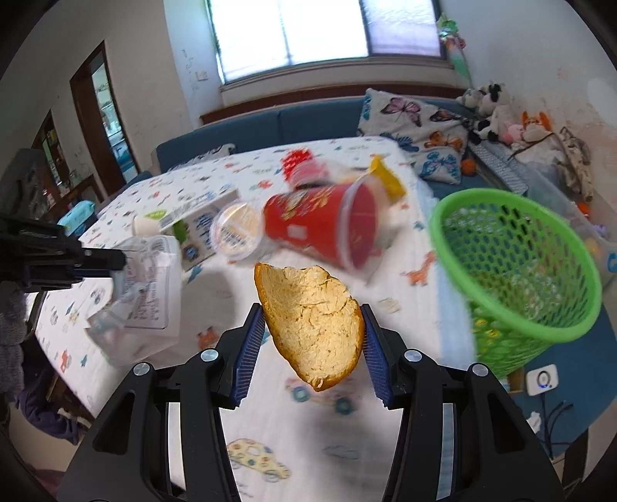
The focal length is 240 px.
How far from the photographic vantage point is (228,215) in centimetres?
25.7

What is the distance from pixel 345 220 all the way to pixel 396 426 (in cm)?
15.1

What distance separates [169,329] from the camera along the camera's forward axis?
0.149 m

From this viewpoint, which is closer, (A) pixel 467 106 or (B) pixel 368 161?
(B) pixel 368 161

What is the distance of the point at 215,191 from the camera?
0.913 feet

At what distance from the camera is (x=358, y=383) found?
0.474 feet

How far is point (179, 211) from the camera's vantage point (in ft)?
0.838

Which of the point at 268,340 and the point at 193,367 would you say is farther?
the point at 268,340

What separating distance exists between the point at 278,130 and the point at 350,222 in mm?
1307

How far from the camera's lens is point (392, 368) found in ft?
0.239

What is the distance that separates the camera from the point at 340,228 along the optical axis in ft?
0.585

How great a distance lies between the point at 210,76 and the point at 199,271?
216.3 centimetres

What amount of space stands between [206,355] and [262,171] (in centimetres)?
46.2

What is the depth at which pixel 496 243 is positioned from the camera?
12.69 inches

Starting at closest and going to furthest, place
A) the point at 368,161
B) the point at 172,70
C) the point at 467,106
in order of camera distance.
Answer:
the point at 368,161 < the point at 467,106 < the point at 172,70

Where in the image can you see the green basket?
(517,270)

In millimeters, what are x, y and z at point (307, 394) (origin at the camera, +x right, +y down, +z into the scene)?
(-2, 102, 144)

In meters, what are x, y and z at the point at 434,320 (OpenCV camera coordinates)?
(0.100, 0.057, 0.167)
